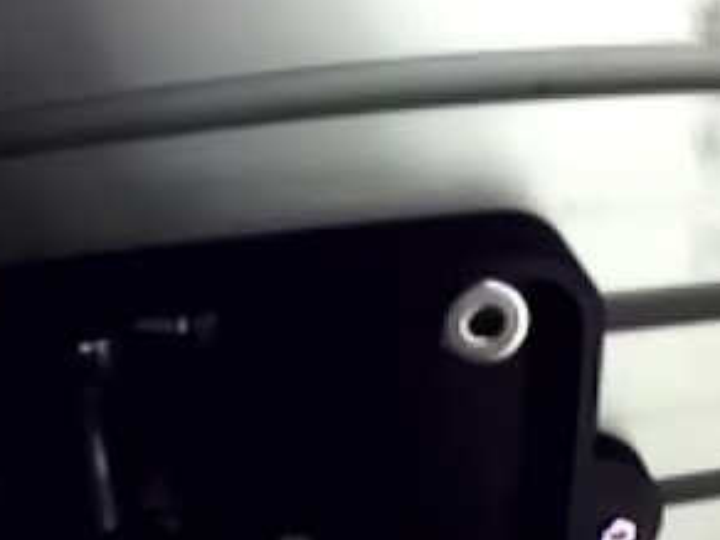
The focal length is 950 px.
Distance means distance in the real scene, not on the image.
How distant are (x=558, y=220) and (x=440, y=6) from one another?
4.7 cm

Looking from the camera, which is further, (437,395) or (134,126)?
(437,395)

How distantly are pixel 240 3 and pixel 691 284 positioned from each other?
4.10 inches

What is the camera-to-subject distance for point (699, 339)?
0.633 ft

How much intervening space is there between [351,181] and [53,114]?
5.5 cm

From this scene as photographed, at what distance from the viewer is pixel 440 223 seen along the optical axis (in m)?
0.170

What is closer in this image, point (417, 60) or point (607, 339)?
point (417, 60)

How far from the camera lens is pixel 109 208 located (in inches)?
6.63

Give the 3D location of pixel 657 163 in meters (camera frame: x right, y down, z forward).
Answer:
(0.057, -0.021, 0.174)

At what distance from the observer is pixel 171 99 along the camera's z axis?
164mm

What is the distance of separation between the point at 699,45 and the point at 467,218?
0.055m

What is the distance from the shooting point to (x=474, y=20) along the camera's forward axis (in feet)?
0.521

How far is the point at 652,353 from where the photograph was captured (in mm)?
193

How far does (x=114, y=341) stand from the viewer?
0.166 meters

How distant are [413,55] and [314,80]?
18mm

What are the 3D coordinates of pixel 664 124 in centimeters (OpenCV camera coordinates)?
(5.7, -2.8, 17.1)

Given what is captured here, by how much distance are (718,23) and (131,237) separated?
11.6cm

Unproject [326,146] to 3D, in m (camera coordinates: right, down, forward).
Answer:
(-0.006, -0.022, 0.168)

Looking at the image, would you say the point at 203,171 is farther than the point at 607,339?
No

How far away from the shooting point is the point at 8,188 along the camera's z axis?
0.165 m

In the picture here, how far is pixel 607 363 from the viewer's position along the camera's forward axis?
0.193 m
